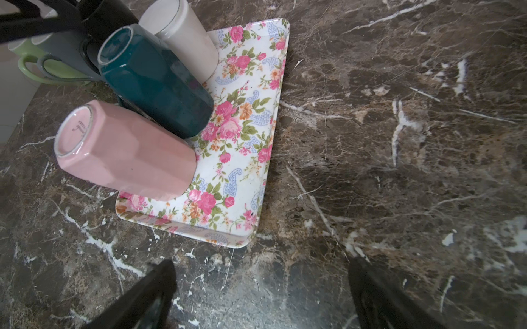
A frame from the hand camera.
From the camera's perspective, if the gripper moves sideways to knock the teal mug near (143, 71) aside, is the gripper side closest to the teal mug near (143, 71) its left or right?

left

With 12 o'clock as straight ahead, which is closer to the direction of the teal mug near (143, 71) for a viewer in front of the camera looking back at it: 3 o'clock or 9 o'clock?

3 o'clock

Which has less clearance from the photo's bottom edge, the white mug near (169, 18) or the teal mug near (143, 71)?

the teal mug

